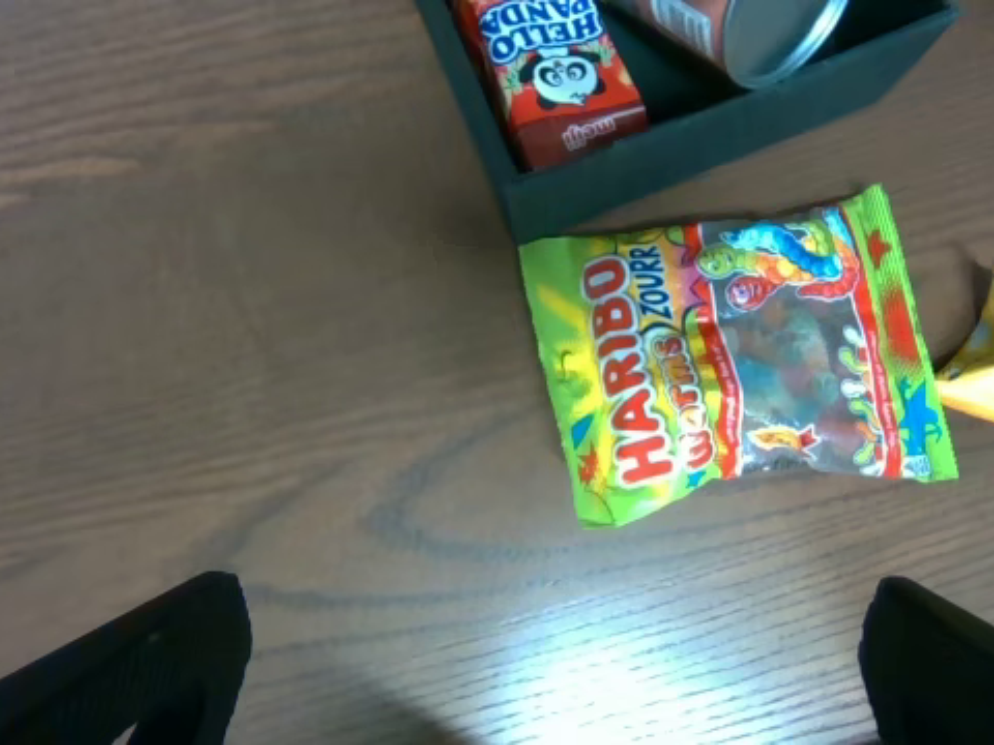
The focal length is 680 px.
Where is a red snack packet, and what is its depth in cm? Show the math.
Position in the image: (570, 104)
Endpoints: (498, 88), (607, 38)
Size in the image = √((607 − 498)² + (88 − 38)²) = 120 px
Physical size ≈ 5.4 cm
Depth = focal length × physical size ÷ size in the image = 680 × 5.4 ÷ 120 = 30.6 cm
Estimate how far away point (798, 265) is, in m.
0.31
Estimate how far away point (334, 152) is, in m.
0.35
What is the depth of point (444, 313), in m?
0.34
